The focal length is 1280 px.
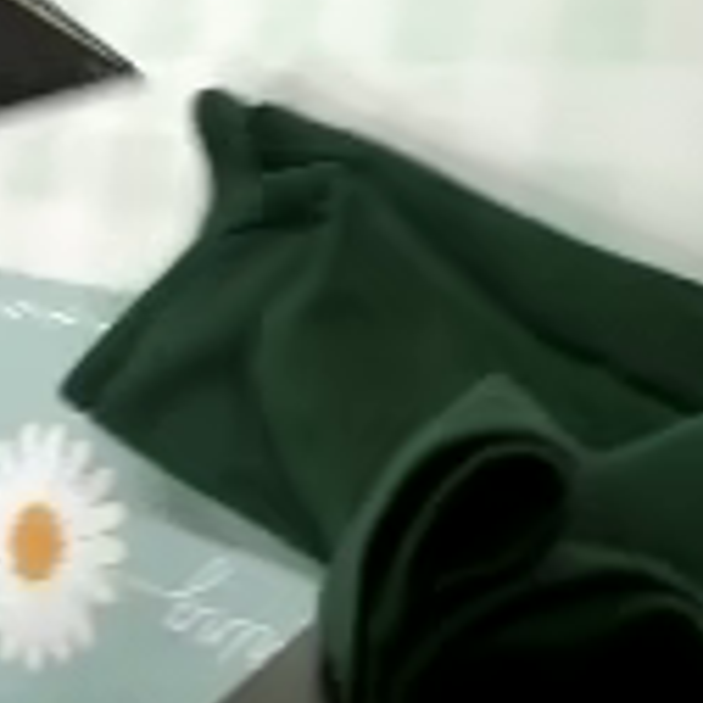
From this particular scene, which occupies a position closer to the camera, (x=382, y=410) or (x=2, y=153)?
(x=382, y=410)

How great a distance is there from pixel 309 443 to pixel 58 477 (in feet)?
0.604

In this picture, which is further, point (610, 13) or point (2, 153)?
point (2, 153)

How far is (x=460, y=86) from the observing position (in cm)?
53.7

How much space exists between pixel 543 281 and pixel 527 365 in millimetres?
33

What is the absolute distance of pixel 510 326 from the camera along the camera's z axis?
1.620ft

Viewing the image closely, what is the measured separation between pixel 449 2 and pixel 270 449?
0.205 metres

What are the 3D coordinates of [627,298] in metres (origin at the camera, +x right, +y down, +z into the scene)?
(0.102, -0.019, 0.471)

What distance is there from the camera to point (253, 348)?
0.559m

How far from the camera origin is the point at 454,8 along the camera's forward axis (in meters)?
0.544

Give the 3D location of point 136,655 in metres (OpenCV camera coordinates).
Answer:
(-0.101, 0.143, 0.596)

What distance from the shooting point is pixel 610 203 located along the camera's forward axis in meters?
0.489

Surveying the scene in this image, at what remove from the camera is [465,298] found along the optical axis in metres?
0.505

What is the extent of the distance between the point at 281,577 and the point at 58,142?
0.283 meters

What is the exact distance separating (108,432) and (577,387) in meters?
0.255

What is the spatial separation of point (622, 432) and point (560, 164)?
0.370ft

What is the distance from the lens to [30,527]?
0.654 metres

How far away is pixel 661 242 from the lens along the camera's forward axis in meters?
0.474

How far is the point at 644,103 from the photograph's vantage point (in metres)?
0.486

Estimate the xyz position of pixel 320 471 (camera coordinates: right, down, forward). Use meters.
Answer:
(-0.012, 0.049, 0.518)
